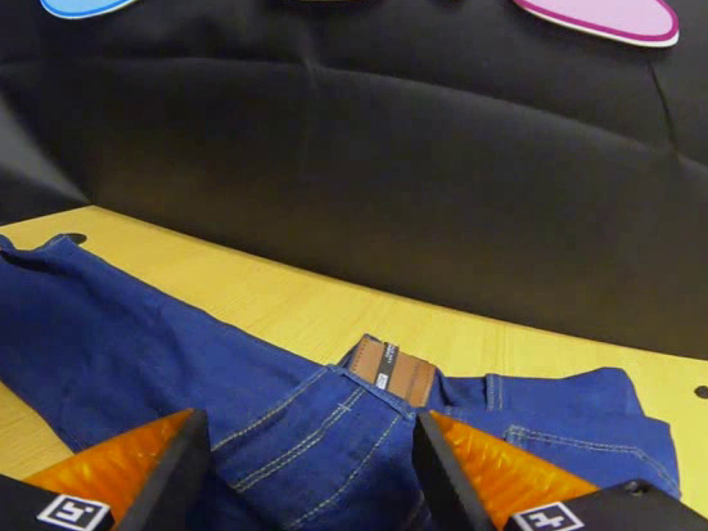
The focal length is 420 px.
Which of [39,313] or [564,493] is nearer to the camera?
[564,493]

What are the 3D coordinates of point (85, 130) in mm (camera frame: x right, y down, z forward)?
(-381, -217, 465)

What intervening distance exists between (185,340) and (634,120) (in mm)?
398

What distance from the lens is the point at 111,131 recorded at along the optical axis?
1.483 feet

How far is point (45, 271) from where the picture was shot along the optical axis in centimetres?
31.1

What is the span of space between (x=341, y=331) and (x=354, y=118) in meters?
0.22

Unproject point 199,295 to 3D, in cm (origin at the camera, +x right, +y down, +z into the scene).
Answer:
(-15.2, 3.5, 38.6)

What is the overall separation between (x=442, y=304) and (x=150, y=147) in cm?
40.8

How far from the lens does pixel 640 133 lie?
0.26m

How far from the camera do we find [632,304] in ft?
1.14

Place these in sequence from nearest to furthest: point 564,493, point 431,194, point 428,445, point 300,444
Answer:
point 564,493 → point 428,445 → point 300,444 → point 431,194

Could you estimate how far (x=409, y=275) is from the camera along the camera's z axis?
0.43m

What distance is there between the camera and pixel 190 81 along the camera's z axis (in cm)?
37.1

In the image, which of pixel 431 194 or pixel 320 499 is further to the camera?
pixel 431 194

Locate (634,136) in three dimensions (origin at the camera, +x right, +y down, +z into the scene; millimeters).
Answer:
(236, -114, 266)

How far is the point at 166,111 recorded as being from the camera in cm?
40.5

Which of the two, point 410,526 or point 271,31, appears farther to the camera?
point 271,31

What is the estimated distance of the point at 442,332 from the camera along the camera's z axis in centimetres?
38.6

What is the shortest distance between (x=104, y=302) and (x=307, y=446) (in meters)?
0.22

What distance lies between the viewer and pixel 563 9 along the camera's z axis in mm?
230

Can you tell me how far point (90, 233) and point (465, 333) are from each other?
0.49 metres

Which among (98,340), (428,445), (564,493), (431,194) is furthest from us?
(431,194)

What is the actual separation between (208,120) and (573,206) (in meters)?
0.38
